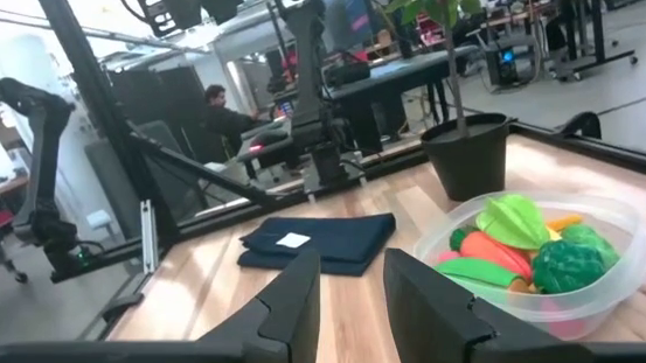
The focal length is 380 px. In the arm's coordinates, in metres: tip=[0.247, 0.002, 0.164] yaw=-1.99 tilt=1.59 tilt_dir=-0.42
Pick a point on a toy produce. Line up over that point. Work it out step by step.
Toy produce: pixel (500, 253)
Where the gripper would land: below the image
Error right in the image ≈ 0.118 m
Error up in the image ≈ 0.208 m
Image right, in the arm's axes = (cos(yaw), sin(yaw)) = (cos(-1.99), sin(-1.99)) = (-0.407, -0.913)
Image up, in the arm's axes = (-sin(yaw), cos(yaw)) = (0.913, -0.407)
Move = error right × image right + error up × image up = 0.118 × (-0.407, -0.913) + 0.208 × (0.913, -0.407) = (0.142, -0.192) m
New position = tip + move = (0.247, 0.002) + (0.142, -0.192) = (0.389, -0.190) m
Length of the move = √(0.142² + (-0.192)²) = 0.239 m
Lined up before moving (within 0.02 m)? 0.239 ≥ 0.02, so no
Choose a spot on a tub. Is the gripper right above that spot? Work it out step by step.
Tub: pixel (627, 283)
Where the gripper would land: below the image
Error right in the image ≈ 0.170 m
Error up in the image ≈ 0.129 m
Image right, in the arm's axes = (cos(yaw), sin(yaw)) = (cos(-1.99), sin(-1.99)) = (-0.407, -0.913)
Image up, in the arm's axes = (-sin(yaw), cos(yaw)) = (0.913, -0.407)
Move = error right × image right + error up × image up = 0.170 × (-0.407, -0.913) + 0.129 × (0.913, -0.407) = (0.049, -0.208) m
New position = tip + move = (0.247, 0.002) + (0.049, -0.208) = (0.296, -0.206) m
Length of the move = √(0.049² + (-0.208)²) = 0.214 m
Lined up (within 0.02 m)? 0.214 ≥ 0.02, so no
